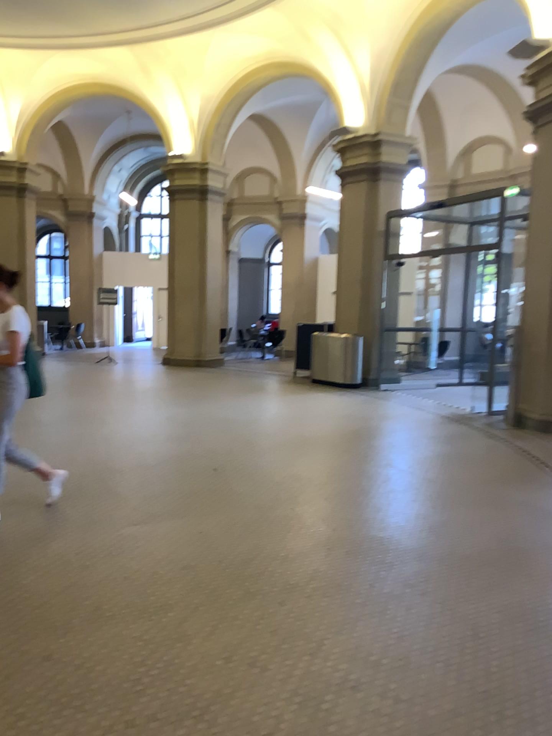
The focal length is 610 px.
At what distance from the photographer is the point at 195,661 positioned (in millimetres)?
2613

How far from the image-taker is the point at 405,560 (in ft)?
12.1

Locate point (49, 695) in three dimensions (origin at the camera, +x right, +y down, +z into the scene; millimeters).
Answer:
(-877, 1304, 2357)

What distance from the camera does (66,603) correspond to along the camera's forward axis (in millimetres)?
3061

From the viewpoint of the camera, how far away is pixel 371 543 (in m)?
3.94

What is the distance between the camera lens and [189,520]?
4227mm

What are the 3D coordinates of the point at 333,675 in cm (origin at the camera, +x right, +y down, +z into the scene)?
(24, 132, 254)

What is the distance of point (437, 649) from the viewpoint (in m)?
2.76

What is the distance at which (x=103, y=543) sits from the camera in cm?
381

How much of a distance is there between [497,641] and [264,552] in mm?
1433

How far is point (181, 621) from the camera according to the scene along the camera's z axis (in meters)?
2.93

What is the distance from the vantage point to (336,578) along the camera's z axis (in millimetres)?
3426

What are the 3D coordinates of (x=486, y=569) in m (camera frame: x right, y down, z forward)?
(1.26, 1.25, 3.63)

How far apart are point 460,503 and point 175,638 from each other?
2762mm
